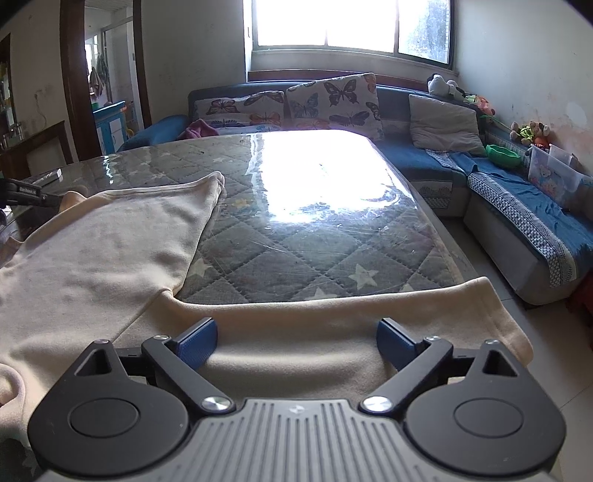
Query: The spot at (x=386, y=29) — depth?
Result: I'd say 185.6 centimetres.
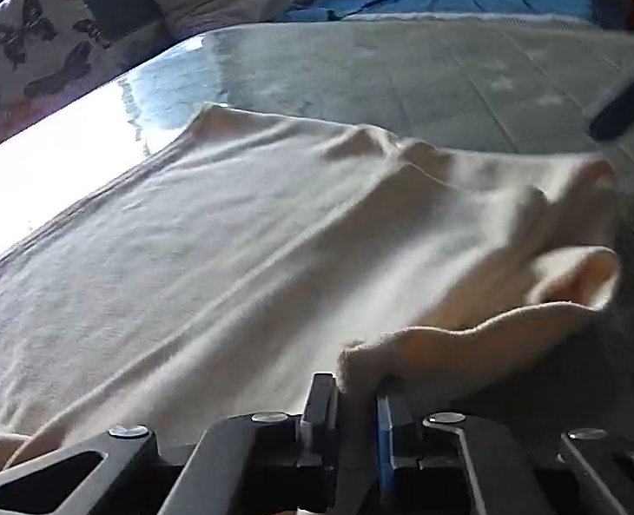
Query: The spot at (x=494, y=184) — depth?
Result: I'd say 27.8 centimetres.
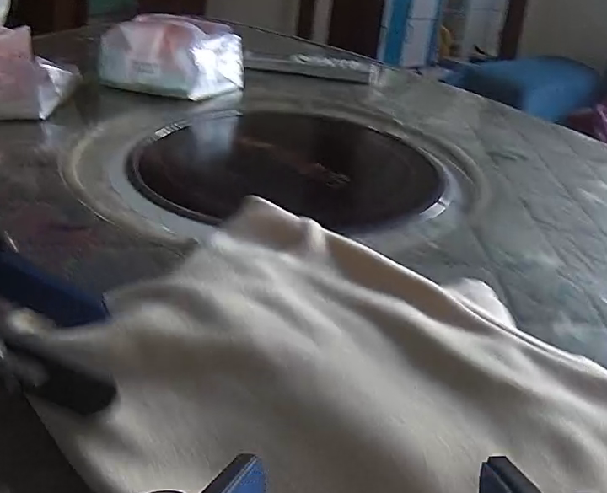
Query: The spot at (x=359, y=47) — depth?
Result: I'd say 264.8 centimetres.
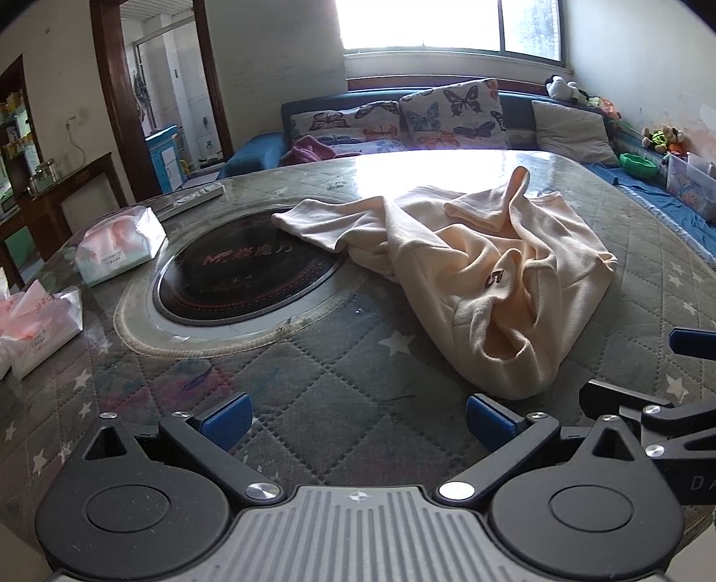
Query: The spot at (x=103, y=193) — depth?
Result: I'd say 174.3 centimetres.
